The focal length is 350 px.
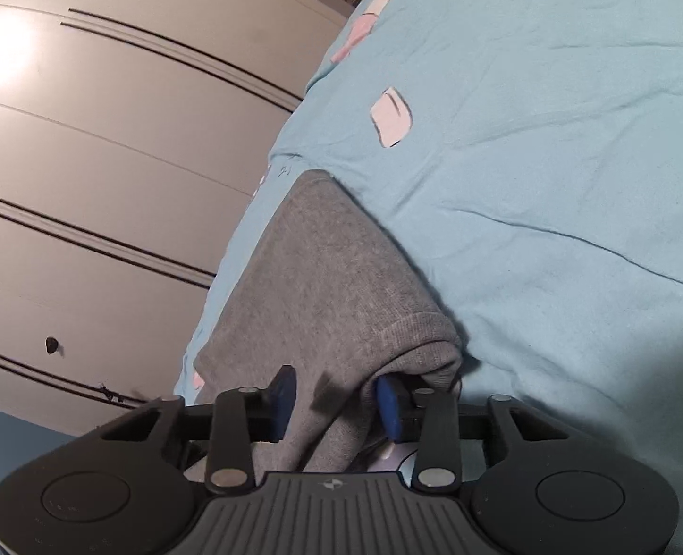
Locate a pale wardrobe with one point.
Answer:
(92,160)

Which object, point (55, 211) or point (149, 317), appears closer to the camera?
point (55, 211)

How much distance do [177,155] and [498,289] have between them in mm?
1414

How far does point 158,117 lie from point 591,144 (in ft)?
4.75

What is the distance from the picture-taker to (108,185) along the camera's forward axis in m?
1.19

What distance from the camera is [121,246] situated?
131.7 cm

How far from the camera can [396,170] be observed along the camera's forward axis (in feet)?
0.87

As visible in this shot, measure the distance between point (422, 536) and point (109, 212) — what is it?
5.196ft

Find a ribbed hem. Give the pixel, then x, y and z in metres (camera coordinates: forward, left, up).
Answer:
(423, 330), at (0.124, -0.030, -0.019)

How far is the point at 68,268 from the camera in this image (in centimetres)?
124.9

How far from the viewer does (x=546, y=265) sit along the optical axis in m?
0.14

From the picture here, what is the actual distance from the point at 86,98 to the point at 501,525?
5.240 ft

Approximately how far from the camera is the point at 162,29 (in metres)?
0.99

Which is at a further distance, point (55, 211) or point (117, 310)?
point (117, 310)

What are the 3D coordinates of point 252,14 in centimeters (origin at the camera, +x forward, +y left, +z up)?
(108.9, 34.5, 106.2)

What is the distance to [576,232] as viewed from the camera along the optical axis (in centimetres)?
12.6

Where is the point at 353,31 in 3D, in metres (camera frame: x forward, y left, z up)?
(0.463, -0.022, 0.395)

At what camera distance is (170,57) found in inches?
41.84

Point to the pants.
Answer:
(319, 274)
